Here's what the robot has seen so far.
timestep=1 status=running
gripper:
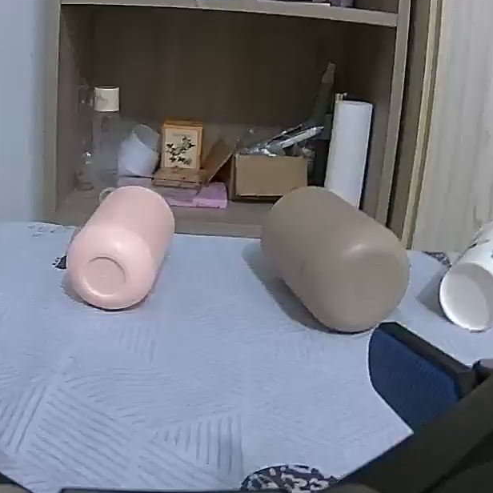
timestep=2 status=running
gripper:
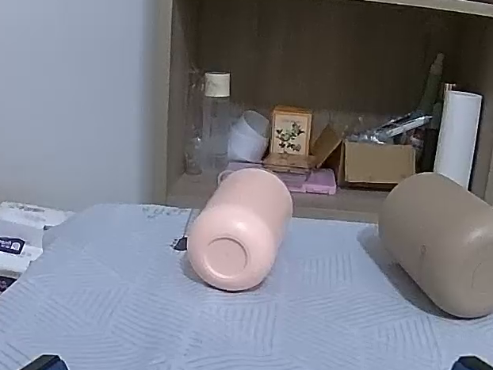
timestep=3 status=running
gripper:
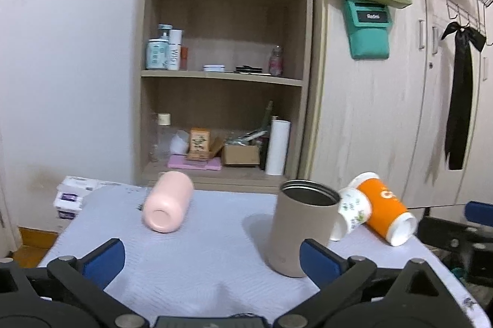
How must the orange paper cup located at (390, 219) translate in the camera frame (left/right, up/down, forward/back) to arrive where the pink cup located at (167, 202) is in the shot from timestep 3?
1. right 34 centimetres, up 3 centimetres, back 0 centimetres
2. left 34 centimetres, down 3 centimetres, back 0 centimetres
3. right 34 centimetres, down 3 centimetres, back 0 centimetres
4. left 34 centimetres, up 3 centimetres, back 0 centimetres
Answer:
4.
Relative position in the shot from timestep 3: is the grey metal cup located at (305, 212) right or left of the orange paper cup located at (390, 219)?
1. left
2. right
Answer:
1.
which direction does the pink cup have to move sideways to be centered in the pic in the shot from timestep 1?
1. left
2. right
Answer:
2.
